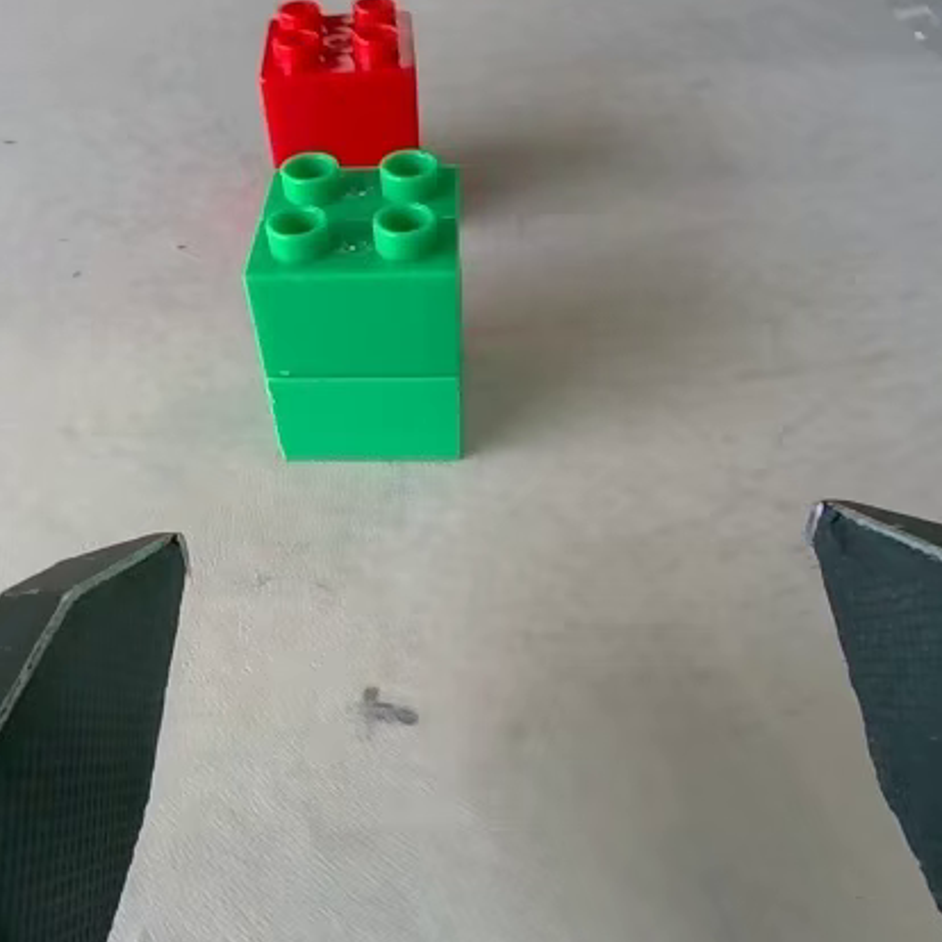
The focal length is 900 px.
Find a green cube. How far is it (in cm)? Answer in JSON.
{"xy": [331, 419], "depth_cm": 14.9}
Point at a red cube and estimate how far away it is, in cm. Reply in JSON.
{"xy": [340, 85], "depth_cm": 17.3}
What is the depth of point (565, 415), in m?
0.161
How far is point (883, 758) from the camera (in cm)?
8.7
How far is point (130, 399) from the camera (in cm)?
16.9
